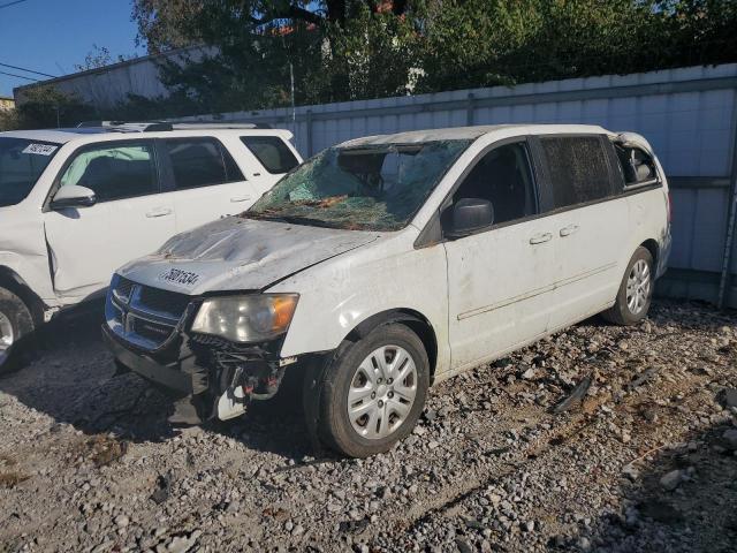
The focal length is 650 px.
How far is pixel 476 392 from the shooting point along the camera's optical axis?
457 cm

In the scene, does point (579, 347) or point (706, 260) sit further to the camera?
point (706, 260)

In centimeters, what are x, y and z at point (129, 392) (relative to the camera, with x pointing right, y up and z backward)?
(-172, -83, -466)

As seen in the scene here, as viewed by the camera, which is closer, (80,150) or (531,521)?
(531,521)

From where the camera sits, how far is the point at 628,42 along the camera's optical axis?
303 inches

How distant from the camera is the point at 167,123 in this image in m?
6.51

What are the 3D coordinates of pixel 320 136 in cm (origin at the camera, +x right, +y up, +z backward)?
(-75, 220, -1017)

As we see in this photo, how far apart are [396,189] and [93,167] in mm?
2930

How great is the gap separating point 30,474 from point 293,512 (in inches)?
62.3

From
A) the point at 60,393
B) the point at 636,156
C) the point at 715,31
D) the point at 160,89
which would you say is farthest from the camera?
the point at 160,89

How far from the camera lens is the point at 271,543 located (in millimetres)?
2949

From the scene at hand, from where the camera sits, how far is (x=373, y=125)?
30.5 ft

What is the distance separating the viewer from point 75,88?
25.0 meters

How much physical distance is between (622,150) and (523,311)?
2154mm

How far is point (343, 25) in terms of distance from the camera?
13.8 metres

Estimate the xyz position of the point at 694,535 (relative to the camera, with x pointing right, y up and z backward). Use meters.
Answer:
(1.47, -1.17, -2.92)

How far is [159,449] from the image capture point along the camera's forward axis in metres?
3.84

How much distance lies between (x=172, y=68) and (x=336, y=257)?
15.2m

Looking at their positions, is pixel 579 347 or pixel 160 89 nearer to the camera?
pixel 579 347

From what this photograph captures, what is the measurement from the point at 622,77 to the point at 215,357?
18.2 ft

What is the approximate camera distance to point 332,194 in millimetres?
4602

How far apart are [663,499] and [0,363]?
4.73 metres

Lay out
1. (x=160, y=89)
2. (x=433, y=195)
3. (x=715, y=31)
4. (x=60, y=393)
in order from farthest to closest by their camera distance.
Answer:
(x=160, y=89) → (x=715, y=31) → (x=60, y=393) → (x=433, y=195)
